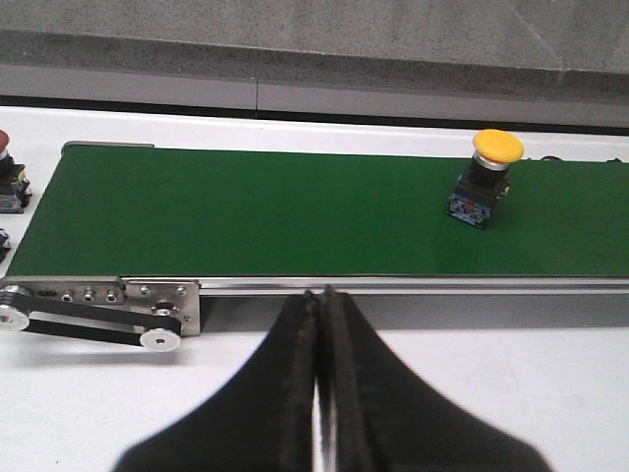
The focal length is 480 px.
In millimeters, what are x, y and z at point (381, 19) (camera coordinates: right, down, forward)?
(89, -261, 649)

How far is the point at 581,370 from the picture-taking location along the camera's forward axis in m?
0.398

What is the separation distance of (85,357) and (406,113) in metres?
0.461

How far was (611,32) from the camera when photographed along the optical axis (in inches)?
27.73

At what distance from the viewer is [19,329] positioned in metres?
0.323

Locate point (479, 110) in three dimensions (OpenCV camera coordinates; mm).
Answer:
(215, -136, 635)

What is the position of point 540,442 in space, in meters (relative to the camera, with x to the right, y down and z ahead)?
(0.163, 0.165, 0.352)

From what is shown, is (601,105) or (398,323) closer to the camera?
(398,323)

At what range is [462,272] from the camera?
36.9 cm

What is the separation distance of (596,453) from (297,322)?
0.357m

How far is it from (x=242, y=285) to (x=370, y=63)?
1.113ft

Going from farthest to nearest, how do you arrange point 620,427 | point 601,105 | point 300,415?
point 601,105 → point 620,427 → point 300,415

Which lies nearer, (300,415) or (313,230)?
(300,415)

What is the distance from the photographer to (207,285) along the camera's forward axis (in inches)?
13.61

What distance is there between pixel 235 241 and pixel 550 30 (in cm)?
57.2

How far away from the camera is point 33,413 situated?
33.0 centimetres

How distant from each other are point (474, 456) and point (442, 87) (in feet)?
1.940

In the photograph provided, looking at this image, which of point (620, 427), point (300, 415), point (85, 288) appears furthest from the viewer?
point (620, 427)

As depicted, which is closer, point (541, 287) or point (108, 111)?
point (541, 287)

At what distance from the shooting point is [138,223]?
372 millimetres

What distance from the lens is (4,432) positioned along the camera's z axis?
12.57 inches

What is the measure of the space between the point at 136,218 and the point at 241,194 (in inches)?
3.36

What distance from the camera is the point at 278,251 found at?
36.6 centimetres
